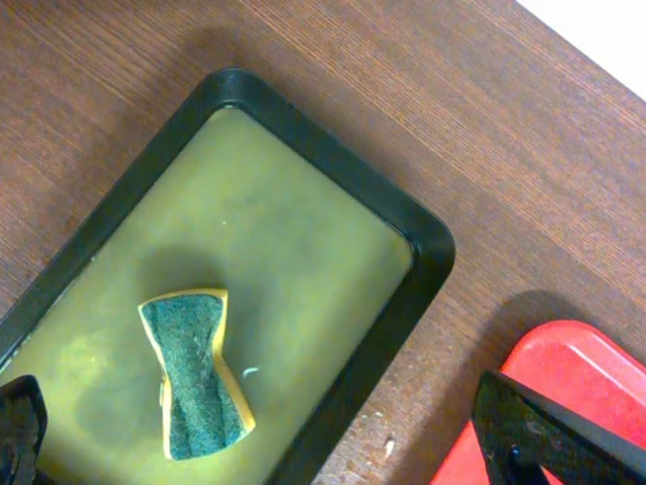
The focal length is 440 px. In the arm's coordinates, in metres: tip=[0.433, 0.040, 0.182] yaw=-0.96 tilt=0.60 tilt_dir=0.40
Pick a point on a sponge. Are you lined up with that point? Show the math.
Sponge: pixel (195, 371)
Spot straight below the gripper: (221, 337)
Error right in the image: about -0.015 m
Error up in the image: about -0.018 m
Image right, in the arm's axes = (cos(yaw), sin(yaw)) = (cos(-0.96), sin(-0.96)) = (0.574, -0.819)
Image up, in the arm's axes = (-sin(yaw), cos(yaw)) = (0.819, 0.574)
Move = error right * image right + error up * image up = -0.015 * (0.574, -0.819) + (-0.018) * (0.819, 0.574) = (-0.023, 0.002) m
Target = tip + move = (0.433, 0.040) + (-0.023, 0.002) = (0.410, 0.042) m
Distance to move = sqrt((-0.023)^2 + 0.002^2) = 0.023 m
Lined up (within 0.02 m)? 0.023 >= 0.02, so no
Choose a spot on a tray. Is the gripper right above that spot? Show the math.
Tray: pixel (302, 217)
Spot straight below the gripper: (221, 337)
Error right in the image: about 0.054 m
Error up in the image: about 0.079 m
Image right, in the arm's axes = (cos(yaw), sin(yaw)) = (cos(-0.96), sin(-0.96)) = (0.574, -0.819)
Image up, in the arm's axes = (-sin(yaw), cos(yaw)) = (0.819, 0.574)
Move = error right * image right + error up * image up = 0.054 * (0.574, -0.819) + 0.079 * (0.819, 0.574) = (0.096, 0.001) m
Target = tip + move = (0.433, 0.040) + (0.096, 0.001) = (0.529, 0.041) m
Distance to move = sqrt(0.096^2 + 0.001^2) = 0.096 m
Lined up (within 0.02 m)? 0.096 >= 0.02, so no
